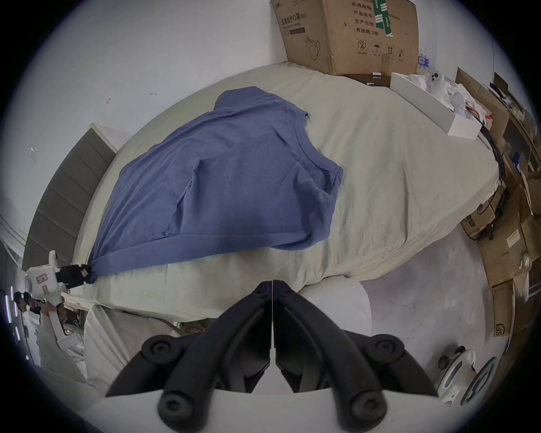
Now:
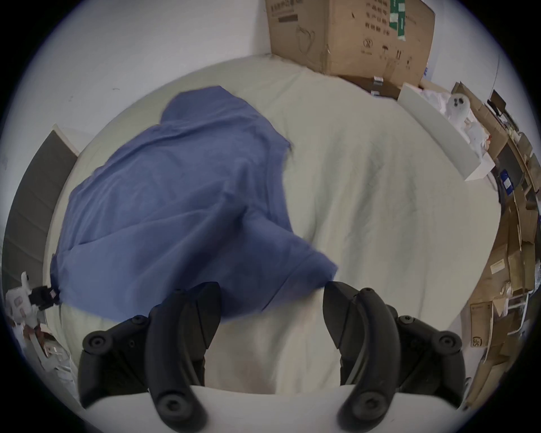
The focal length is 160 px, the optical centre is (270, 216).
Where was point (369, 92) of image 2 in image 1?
[365, 83]
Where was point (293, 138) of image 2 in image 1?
[309, 111]
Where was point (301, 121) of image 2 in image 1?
[313, 103]
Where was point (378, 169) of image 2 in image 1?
[363, 121]
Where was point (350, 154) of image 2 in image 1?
[344, 115]
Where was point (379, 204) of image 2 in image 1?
[362, 135]
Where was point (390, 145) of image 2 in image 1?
[375, 111]
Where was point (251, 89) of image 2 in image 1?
[279, 88]
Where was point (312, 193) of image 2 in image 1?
[320, 131]
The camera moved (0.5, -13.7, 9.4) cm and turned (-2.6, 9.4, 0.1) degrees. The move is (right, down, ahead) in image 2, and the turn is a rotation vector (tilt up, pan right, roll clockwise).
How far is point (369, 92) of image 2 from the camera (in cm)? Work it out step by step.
Match in image 1: (365, 83)
Lens distortion: too large to triangulate
Depth ≈ 27.5 cm
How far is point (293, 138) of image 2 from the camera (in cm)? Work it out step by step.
Match in image 1: (309, 111)
Lens distortion: too large to triangulate
Depth ≈ 19.6 cm
